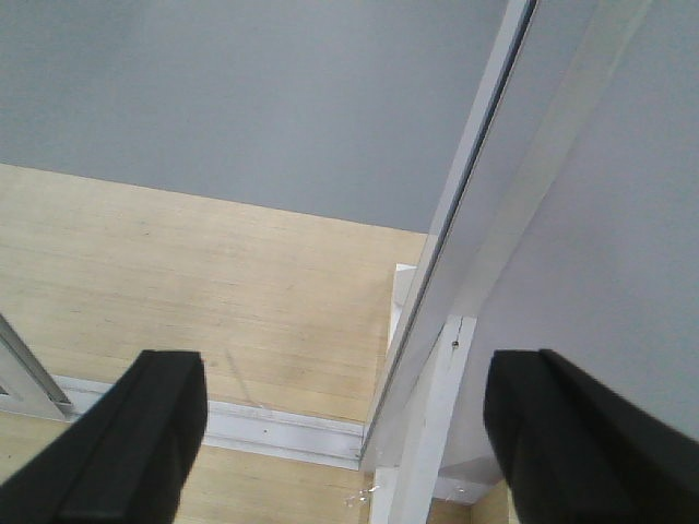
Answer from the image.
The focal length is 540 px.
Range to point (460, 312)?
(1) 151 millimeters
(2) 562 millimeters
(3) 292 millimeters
(2)
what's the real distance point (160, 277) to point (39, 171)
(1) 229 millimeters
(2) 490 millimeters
(2)
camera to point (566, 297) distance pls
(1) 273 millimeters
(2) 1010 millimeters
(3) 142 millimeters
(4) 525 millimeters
(4)
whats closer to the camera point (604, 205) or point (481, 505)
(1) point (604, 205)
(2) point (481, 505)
(1)
